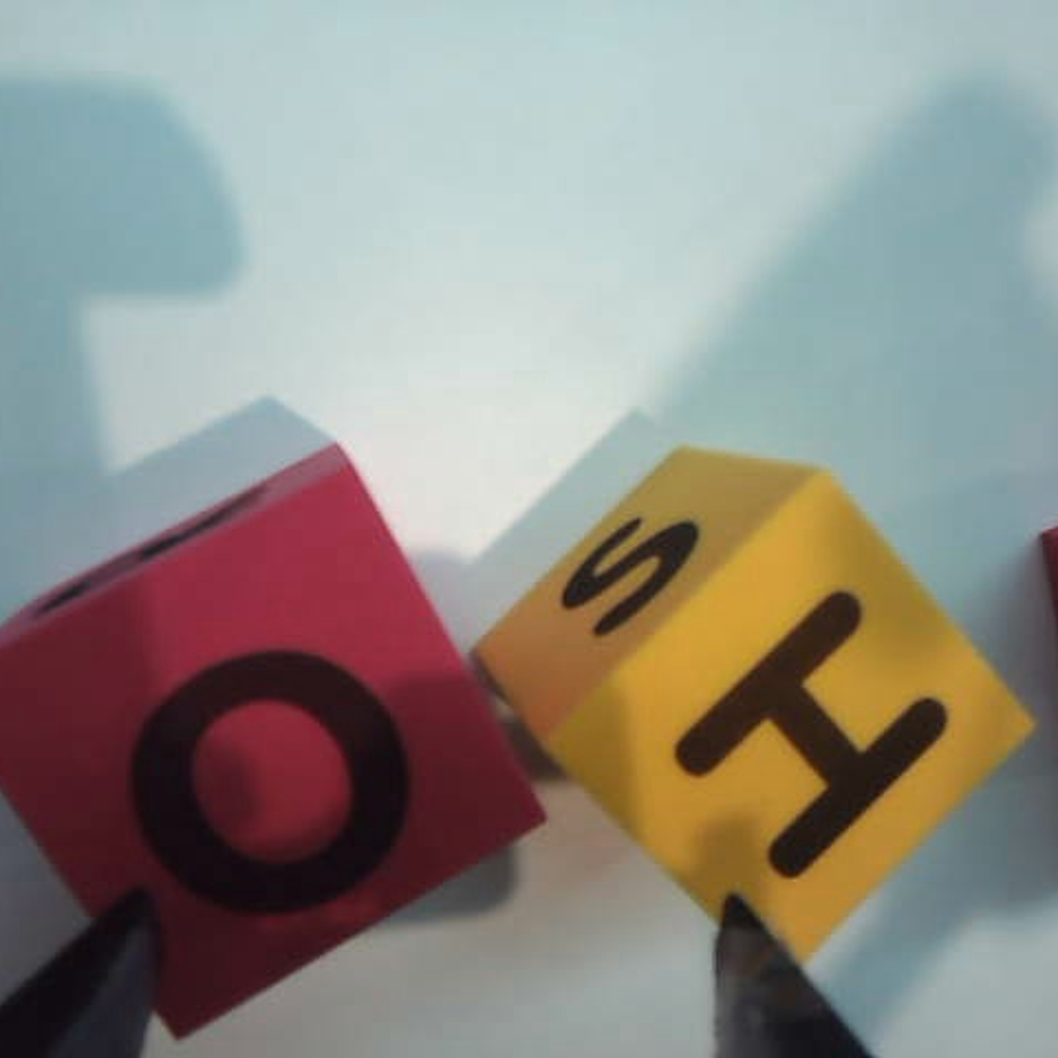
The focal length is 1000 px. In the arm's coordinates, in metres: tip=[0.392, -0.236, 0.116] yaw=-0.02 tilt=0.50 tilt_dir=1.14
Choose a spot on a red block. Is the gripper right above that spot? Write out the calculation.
Red block: pixel (236, 726)
Going straight down, the gripper lands at: (408, 834)
Error right in the picture: about -0.020 m
Error up in the picture: about 0.014 m
Picture right, in the arm's axes = (cos(yaw), sin(yaw)) = (cos(-0.02), sin(-0.02)) = (1.000, -0.020)
Picture up, in the arm's axes = (-sin(yaw), cos(yaw)) = (0.020, 1.000)
Move = error right * picture right + error up * picture up = -0.020 * (1.000, -0.020) + 0.014 * (0.020, 1.000) = (-0.020, 0.014) m
Target = tip + move = (0.392, -0.236) + (-0.020, 0.014) = (0.372, -0.222) m
Distance to move = sqrt((-0.020)^2 + 0.014^2) = 0.024 m
Lined up (within 0.02 m)? 0.024 >= 0.02, so no
